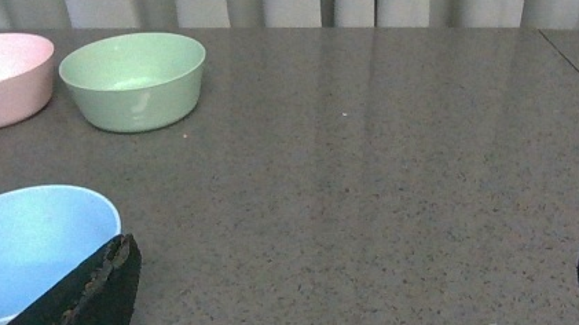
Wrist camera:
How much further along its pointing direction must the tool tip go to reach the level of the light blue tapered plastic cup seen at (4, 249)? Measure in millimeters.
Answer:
101 mm in the pointing direction.
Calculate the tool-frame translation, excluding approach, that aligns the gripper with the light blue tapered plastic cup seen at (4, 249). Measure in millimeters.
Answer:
It's 137 mm left and 97 mm down.
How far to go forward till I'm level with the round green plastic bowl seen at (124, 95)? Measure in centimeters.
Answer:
27.8 cm.
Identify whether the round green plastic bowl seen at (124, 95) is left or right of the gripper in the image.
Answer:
Left, no doubt.
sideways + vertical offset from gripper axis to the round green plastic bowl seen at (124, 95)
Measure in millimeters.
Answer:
You'd move 137 mm left and 113 mm down.
